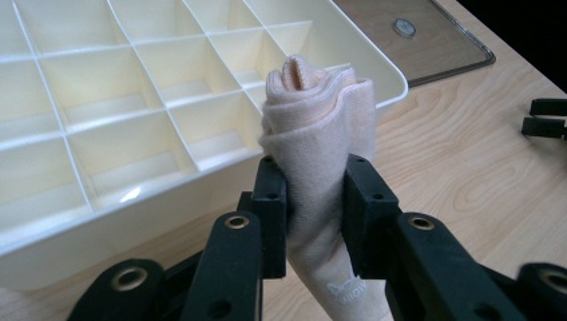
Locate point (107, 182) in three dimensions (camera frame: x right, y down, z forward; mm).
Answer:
(-121, 15, 198)

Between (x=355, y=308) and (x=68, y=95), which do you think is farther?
(x=68, y=95)

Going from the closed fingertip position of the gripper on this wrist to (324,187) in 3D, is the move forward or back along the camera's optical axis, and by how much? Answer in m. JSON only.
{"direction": "back", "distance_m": 0.024}

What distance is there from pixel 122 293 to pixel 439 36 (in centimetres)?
54.8

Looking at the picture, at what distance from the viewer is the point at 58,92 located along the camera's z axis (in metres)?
0.204

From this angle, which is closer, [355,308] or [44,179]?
[355,308]

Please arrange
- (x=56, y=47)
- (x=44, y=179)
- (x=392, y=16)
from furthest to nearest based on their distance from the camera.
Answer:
(x=392, y=16)
(x=56, y=47)
(x=44, y=179)

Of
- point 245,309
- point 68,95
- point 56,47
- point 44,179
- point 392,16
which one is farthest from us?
point 392,16

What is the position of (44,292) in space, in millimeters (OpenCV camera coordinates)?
(-133, 73, 160)

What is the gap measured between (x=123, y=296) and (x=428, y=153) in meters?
0.320

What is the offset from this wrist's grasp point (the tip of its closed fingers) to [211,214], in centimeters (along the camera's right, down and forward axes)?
(-6.2, 3.1, 9.7)

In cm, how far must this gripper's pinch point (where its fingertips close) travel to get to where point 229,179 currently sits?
6.7

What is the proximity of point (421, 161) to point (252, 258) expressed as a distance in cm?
28.7

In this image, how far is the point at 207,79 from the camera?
26.4 centimetres

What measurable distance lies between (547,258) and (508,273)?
5.9 centimetres

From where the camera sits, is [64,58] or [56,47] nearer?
[64,58]

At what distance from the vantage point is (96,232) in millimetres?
131

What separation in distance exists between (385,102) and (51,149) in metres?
0.212

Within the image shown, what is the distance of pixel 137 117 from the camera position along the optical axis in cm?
17.7

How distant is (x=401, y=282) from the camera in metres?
0.067

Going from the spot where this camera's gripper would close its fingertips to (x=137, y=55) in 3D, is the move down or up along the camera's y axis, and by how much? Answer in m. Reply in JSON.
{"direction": "up", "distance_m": 0.083}

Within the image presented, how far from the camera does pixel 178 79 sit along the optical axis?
25.5 cm

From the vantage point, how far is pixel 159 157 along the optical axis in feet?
0.715

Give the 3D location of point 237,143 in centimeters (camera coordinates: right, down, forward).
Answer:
(-3.9, -1.4, 24.2)

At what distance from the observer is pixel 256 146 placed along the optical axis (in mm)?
234

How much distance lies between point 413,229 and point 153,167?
19.3 centimetres

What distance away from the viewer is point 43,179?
0.177m
